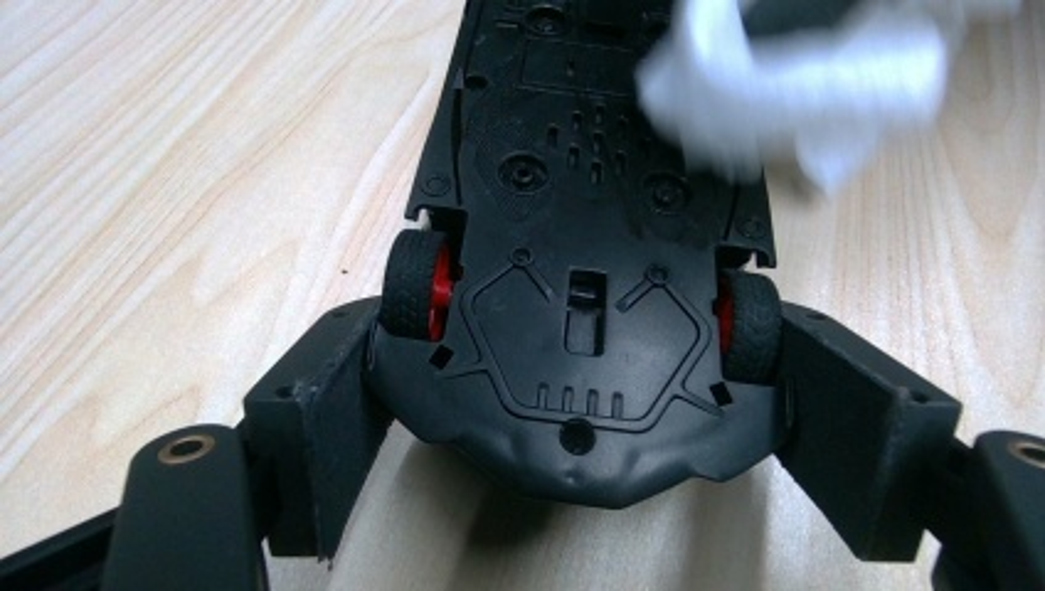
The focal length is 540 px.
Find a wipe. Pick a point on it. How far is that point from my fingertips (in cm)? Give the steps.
Where the fingertips would meet: pixel (568, 331), depth ≈ 11.4 cm
Wipe: pixel (799, 97), depth ≈ 8.4 cm
Ahead = object depth - fingertip depth = 8.4 - 11.4 = -3.0 cm
Right of the fingertips ≈ 3.4 cm
Down from the fingertips ≈ -3.9 cm
Distance = √(ahead² + right² + down²) = √((-3.0)² + 3.4² + (-3.9)²) = 6.0 cm
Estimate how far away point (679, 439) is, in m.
0.07
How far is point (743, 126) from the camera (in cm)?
8.1
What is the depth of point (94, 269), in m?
0.14
